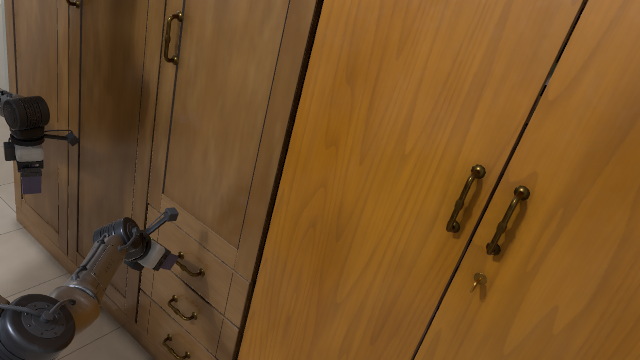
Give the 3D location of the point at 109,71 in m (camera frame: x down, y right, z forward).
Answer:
(-0.290, -0.562, 1.292)

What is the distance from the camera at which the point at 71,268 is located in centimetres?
173.9

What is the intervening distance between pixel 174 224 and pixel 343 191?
0.572 m

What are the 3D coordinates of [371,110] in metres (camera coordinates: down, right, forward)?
(-0.121, 0.089, 0.840)

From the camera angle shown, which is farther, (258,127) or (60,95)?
(60,95)

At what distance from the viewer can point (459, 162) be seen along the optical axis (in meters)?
0.768

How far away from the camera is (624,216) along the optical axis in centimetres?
64.9

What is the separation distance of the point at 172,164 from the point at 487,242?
0.798 m

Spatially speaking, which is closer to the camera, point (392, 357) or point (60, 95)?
point (392, 357)

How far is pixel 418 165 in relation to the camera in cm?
81.3

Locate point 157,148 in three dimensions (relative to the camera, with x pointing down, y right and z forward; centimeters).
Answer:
(-8.1, -41.7, 124.2)

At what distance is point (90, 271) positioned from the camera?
0.847 meters

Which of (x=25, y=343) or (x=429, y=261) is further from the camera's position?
(x=429, y=261)

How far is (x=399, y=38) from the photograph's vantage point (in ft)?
2.549

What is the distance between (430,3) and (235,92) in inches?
18.31

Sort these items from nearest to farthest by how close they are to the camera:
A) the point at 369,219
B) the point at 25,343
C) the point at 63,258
the point at 25,343, the point at 369,219, the point at 63,258

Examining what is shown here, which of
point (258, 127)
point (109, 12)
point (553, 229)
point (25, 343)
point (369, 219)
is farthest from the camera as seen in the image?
point (109, 12)

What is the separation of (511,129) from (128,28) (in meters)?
0.948

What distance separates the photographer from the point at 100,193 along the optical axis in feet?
4.861

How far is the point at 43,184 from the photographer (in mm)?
1706

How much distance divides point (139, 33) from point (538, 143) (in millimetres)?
944

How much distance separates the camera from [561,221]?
69.9 centimetres

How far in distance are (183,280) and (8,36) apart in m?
1.013
